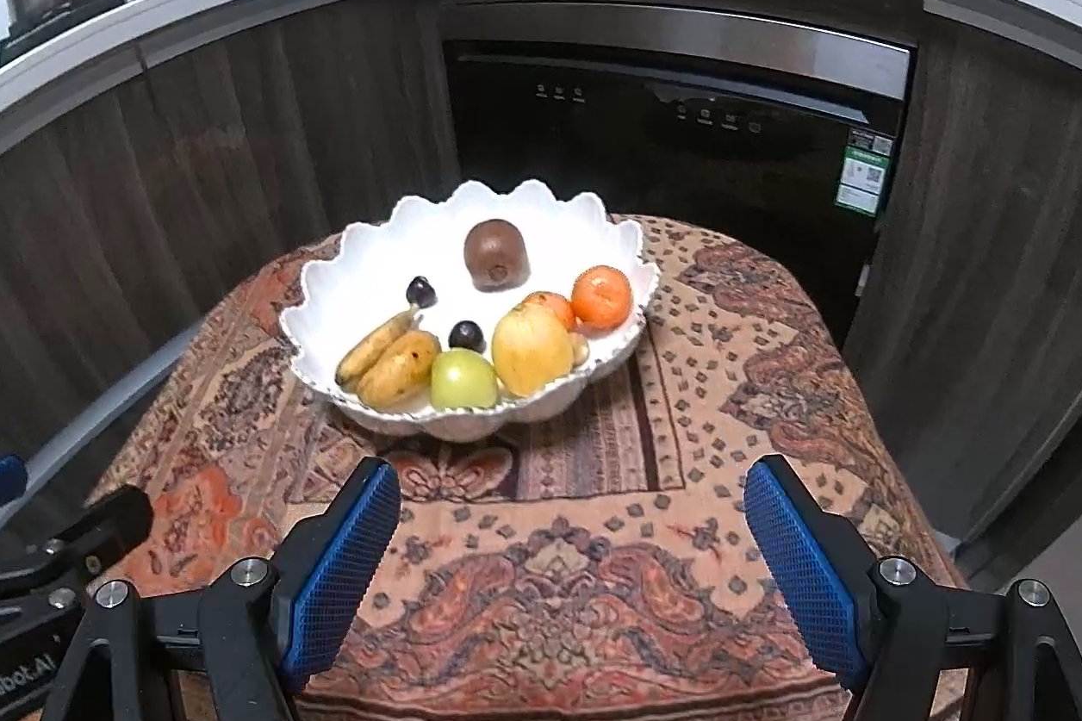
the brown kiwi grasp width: 0.053 m
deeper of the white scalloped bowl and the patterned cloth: the white scalloped bowl
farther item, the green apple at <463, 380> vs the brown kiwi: the brown kiwi
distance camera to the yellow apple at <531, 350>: 0.333 m
